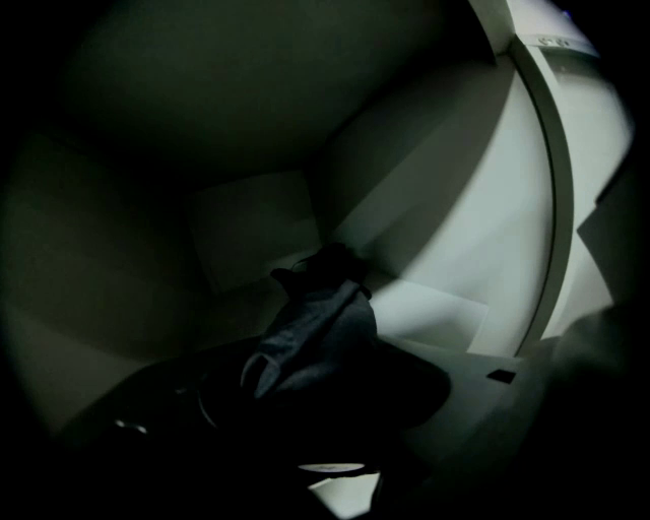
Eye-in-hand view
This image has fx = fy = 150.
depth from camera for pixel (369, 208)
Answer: It's roughly 21.7cm from the lens.
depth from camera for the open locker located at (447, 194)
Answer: It's roughly 11.1cm from the lens.
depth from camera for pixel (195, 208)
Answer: It's roughly 26.9cm from the lens.
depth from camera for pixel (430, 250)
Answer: It's roughly 14.7cm from the lens.
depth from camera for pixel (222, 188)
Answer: It's roughly 29.0cm from the lens.
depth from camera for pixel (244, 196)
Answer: It's roughly 31.2cm from the lens.
